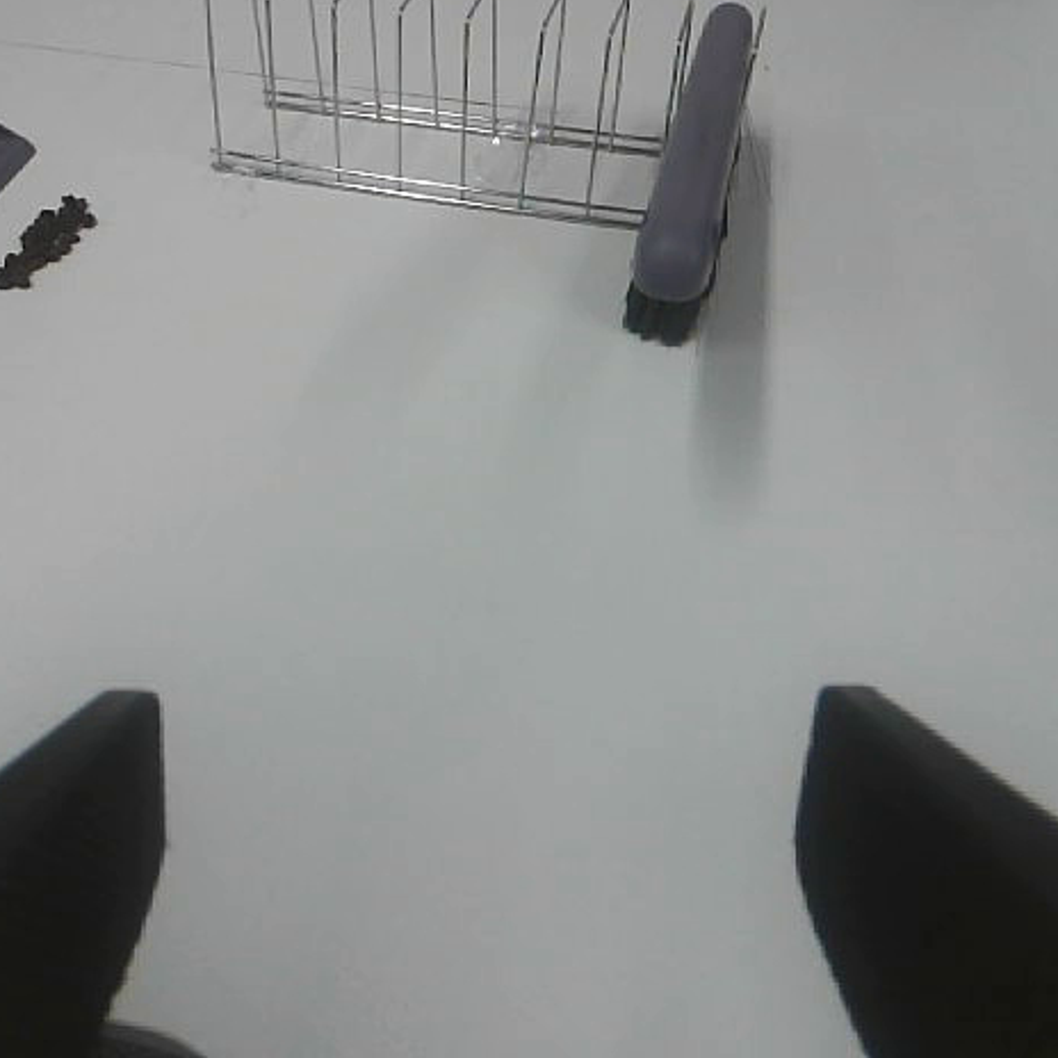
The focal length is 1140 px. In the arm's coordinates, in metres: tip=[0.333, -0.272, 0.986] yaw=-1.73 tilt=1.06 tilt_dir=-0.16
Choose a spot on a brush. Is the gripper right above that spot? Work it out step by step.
Brush: at (687, 169)
Going straight down, the gripper lands: below the image
Offset right in the image ≈ 0.101 m
Offset up in the image ≈ 0.377 m
Image right, in the arm's axes = (cos(yaw), sin(yaw)) = (cos(-1.73), sin(-1.73)) = (-0.159, -0.987)
Image up, in the arm's axes = (-sin(yaw), cos(yaw)) = (0.987, -0.159)
Move = offset right × image right + offset up × image up = 0.101 × (-0.159, -0.987) + 0.377 × (0.987, -0.159) = (0.356, -0.160) m
New position = tip + move = (0.333, -0.272) + (0.356, -0.160) = (0.689, -0.432) m
Distance to move = √(0.356² + (-0.160)²) = 0.390 m
Lined up (within 0.02 m)? 0.390 ≥ 0.02, so no
